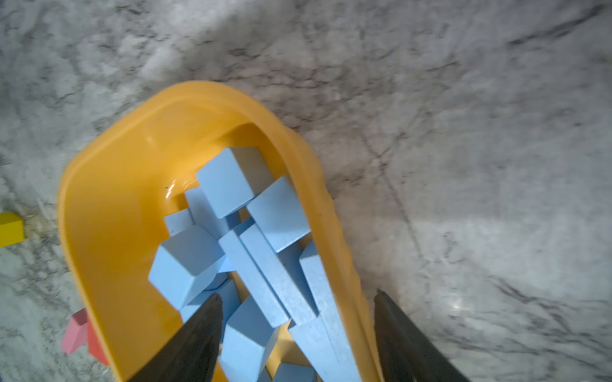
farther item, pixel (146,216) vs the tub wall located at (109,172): pixel (146,216)
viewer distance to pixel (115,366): 13.6 cm
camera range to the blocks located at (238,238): 12.5 cm
